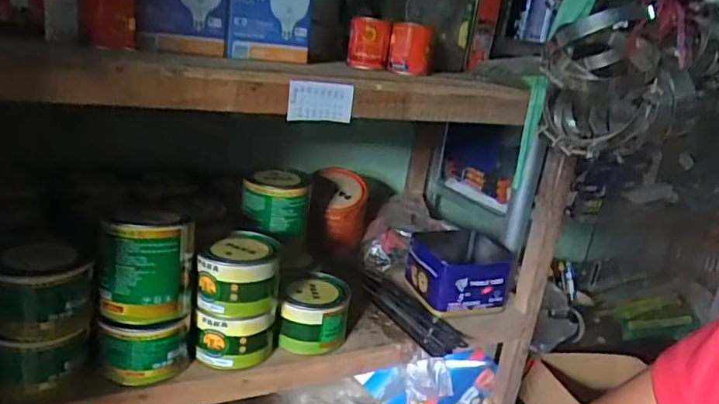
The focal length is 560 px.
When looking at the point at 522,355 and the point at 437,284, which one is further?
the point at 522,355

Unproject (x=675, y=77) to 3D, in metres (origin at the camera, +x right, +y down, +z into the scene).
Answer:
(0.359, -0.141, 0.640)

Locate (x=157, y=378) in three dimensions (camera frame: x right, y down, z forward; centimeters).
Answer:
(-22.7, 19.9, 63.0)

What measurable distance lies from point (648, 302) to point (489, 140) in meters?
0.65

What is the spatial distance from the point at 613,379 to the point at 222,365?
0.84m

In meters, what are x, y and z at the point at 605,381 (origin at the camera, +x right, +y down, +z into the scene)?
(0.502, 0.366, 1.142)

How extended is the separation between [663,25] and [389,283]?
1.805 ft

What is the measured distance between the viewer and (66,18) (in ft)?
1.97

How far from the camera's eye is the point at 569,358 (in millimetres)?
1123

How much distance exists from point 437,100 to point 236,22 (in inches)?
10.16

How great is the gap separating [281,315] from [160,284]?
0.17 m

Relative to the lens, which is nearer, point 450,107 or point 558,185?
point 450,107

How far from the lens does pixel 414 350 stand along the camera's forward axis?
796 millimetres

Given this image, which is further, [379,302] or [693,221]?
[693,221]

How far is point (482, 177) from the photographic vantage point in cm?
109.7

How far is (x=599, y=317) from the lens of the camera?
130.7 cm

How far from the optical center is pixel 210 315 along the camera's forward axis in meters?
0.66

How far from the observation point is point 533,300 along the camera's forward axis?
35.44 inches

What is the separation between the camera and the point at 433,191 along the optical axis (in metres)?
1.23

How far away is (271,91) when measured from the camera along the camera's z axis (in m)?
0.57

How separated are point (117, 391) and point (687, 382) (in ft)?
1.81

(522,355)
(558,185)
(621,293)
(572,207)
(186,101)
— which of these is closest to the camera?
(186,101)

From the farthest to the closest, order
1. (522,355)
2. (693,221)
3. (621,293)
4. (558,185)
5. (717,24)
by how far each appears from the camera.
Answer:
(693,221)
(621,293)
(522,355)
(558,185)
(717,24)
